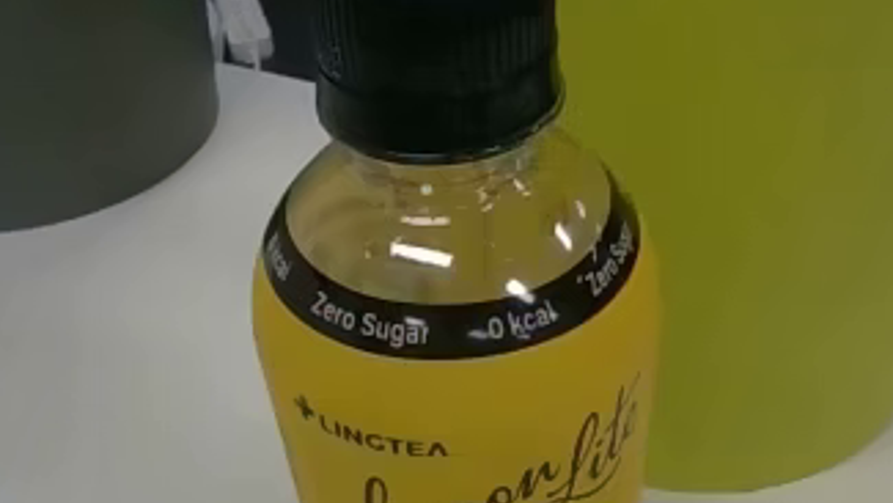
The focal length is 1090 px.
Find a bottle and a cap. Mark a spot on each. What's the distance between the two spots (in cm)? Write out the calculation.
Bottle: pixel (457, 342), depth: about 13.9 cm
Cap: pixel (413, 23), depth: about 12.0 cm
Difference in the image plane: about 3.5 cm
Depth difference = 13.9 - 12.0 = 1.9 cm
Straight-line distance = sqrt(difference in the image plane^2 + depth difference^2) = sqrt(3.5^2 + 1.9^2) = 4.0 cm
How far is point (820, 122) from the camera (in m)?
0.22
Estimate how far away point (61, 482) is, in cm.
33.8
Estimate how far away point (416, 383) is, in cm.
14.0
